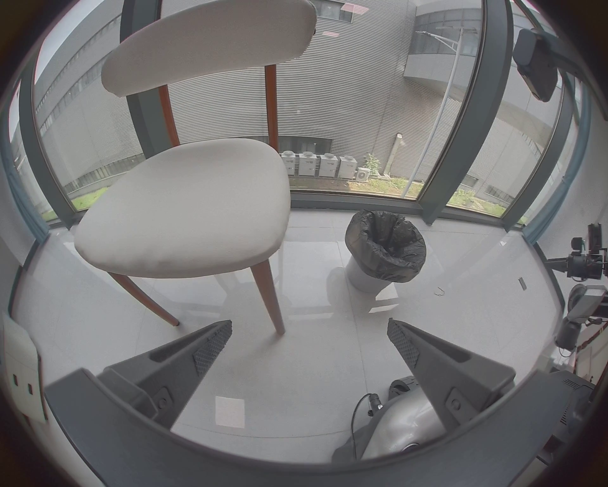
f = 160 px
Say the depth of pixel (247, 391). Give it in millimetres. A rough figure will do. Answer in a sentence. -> The camera sees pixel (247, 391) at a depth of 360 mm.
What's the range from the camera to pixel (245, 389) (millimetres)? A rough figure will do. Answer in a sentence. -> The z-distance from the camera to pixel (245, 389) is 363 mm.
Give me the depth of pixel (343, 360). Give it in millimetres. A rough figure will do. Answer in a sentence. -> Measured from the camera, pixel (343, 360) is 440 mm away.
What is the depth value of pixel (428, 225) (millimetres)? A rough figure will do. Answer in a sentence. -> The depth of pixel (428, 225) is 925 mm.
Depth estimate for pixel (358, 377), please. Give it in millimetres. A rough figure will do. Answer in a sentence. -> Measured from the camera, pixel (358, 377) is 405 mm away.
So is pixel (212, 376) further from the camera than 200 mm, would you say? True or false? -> true
